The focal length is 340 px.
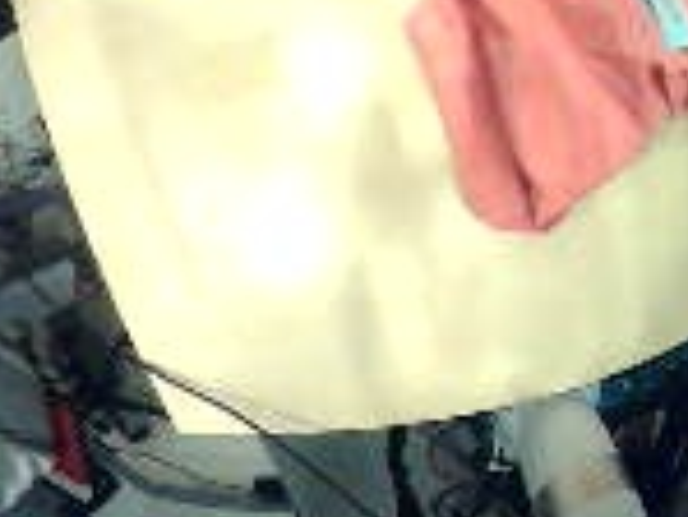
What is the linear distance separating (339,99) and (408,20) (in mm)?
74

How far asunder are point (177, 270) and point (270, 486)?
1568mm

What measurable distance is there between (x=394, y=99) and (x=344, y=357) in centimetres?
22.0

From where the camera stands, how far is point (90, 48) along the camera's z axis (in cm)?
22.5

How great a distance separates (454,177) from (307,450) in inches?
20.76

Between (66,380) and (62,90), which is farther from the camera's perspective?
(66,380)

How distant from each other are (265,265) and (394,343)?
0.132 m

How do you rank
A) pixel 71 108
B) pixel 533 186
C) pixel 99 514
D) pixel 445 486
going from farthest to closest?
pixel 99 514, pixel 445 486, pixel 71 108, pixel 533 186

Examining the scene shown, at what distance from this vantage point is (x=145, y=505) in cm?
143.9

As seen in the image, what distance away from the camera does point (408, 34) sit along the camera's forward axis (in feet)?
0.673

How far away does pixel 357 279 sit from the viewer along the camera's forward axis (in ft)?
0.950

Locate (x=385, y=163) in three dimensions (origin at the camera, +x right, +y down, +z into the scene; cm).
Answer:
(3.3, -7.0, 25.9)

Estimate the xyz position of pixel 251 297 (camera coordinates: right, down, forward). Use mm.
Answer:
(-81, 36, 301)

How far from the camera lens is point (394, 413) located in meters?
0.335

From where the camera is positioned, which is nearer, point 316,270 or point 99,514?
point 316,270

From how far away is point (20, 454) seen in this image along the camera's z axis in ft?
1.944

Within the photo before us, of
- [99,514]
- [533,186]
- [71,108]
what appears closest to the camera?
[533,186]

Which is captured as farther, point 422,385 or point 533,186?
point 422,385

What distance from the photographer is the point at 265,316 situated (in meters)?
0.307

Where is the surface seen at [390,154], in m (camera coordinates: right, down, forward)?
(0.036, -0.076, 0.256)

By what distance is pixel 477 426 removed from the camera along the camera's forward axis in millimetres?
482

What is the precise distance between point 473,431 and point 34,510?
1.470m

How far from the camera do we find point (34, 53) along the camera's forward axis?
0.726 feet
